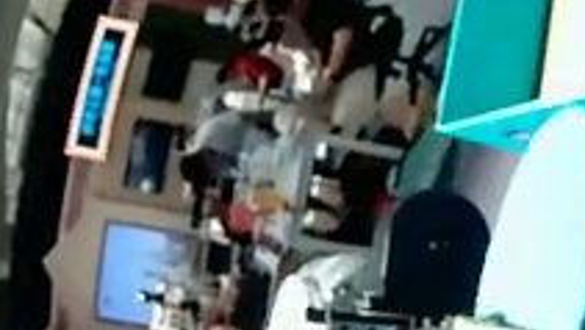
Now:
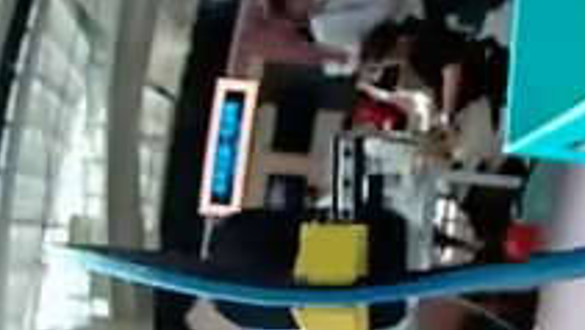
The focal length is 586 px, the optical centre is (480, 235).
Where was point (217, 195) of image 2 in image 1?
[84, 137]
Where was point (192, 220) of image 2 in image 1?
[57, 161]
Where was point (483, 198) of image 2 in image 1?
[358, 165]
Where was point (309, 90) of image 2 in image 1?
[187, 36]
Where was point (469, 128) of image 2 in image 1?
[349, 95]
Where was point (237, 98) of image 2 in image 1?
[115, 38]
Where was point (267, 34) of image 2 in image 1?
out of view
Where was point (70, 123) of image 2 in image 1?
out of view
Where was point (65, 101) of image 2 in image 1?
out of view
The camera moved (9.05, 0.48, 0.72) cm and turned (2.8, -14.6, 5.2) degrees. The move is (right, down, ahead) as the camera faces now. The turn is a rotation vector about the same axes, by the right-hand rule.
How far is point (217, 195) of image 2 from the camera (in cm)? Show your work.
Match in image 1: (84, 137)
Lens distortion: too large to triangulate
Depth by eye ≈ 675.8 cm
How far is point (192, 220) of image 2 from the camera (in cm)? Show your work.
Match in image 1: (57, 161)
Lens distortion: too large to triangulate
Depth by eye ≈ 674.6 cm
